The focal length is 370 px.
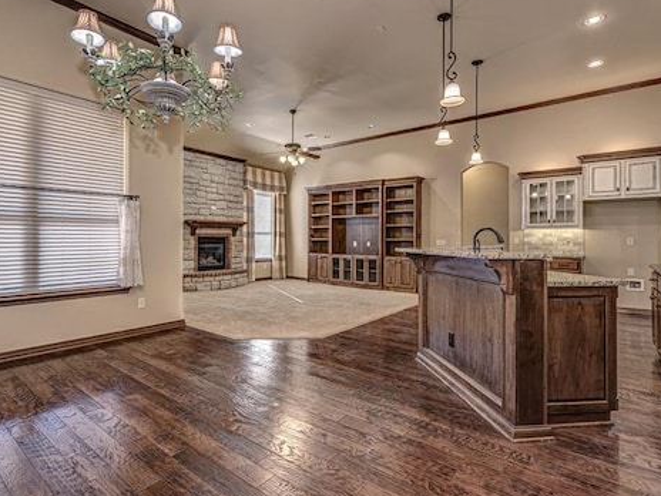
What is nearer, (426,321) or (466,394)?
(466,394)

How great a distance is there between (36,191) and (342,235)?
685cm

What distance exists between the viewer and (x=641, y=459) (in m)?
2.12

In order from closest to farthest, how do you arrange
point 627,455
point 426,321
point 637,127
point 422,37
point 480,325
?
point 627,455 → point 480,325 → point 426,321 → point 422,37 → point 637,127

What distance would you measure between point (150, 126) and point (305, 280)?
6.62m

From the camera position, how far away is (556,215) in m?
6.23

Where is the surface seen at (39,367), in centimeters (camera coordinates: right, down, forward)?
(-266, 108, 322)

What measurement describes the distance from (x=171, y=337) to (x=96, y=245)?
4.37 feet

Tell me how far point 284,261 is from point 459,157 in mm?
5188

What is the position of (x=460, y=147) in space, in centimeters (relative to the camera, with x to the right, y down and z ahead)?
(261, -205, 751)

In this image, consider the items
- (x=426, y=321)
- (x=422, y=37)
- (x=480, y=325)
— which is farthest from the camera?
(x=422, y=37)

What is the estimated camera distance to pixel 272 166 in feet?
33.0

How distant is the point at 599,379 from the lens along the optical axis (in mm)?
2494

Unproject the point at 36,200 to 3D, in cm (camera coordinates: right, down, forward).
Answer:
(-291, -47, 344)

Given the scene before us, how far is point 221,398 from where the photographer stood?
270 centimetres

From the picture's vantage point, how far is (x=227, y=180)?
28.2 ft

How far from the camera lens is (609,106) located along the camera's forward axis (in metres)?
5.96

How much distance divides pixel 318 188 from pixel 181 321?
5647 mm

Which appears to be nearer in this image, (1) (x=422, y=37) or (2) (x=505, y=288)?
(2) (x=505, y=288)

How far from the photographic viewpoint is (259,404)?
104 inches

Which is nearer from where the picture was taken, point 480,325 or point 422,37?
point 480,325

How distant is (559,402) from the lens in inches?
97.4

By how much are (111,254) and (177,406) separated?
7.60ft
